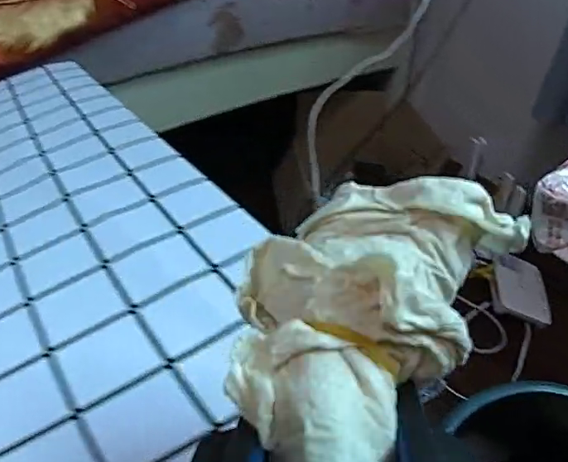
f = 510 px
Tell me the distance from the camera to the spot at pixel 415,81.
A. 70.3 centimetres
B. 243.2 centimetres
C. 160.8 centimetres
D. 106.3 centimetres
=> D. 106.3 centimetres
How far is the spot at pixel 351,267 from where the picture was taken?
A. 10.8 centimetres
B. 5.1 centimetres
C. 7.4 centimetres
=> A. 10.8 centimetres
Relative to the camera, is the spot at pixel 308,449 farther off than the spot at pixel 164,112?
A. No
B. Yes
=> A. No
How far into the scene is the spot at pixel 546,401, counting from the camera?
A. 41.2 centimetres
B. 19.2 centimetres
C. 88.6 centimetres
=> A. 41.2 centimetres
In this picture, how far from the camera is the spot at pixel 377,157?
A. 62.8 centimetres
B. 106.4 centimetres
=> B. 106.4 centimetres
